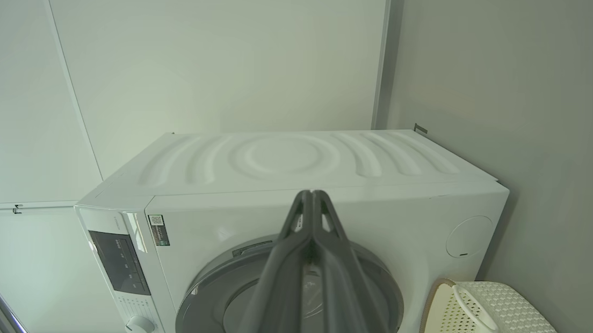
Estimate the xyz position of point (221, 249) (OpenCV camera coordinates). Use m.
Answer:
(-0.138, 0.152, 0.474)

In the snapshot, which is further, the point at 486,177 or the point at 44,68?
the point at 44,68

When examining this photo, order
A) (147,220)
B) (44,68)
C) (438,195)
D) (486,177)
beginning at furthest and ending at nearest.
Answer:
(44,68) > (486,177) > (438,195) > (147,220)

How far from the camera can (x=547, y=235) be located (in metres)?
0.443

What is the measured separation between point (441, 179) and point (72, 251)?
141.3cm

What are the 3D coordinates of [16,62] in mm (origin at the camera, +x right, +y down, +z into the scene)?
(-923, -345, 879)

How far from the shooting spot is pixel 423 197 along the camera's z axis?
1.591ft

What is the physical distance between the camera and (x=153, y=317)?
511 mm

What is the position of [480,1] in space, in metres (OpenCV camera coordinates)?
(0.438, -0.394, 0.643)

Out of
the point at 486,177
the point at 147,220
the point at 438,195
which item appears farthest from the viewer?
the point at 486,177

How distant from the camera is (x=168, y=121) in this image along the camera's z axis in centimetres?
100.5

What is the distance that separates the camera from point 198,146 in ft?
2.425

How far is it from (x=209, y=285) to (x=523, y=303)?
1.977 ft

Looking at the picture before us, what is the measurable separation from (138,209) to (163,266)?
0.123 m

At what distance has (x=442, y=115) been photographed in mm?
767

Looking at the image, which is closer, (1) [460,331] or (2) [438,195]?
(2) [438,195]

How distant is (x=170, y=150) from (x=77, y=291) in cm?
102.5

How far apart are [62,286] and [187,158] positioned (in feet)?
3.579

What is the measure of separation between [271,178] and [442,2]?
2.396 ft

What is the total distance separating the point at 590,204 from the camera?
38.0cm

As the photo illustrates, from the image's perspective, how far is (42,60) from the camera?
888 millimetres

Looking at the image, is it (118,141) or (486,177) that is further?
(118,141)

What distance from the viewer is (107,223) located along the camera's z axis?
1.413 feet
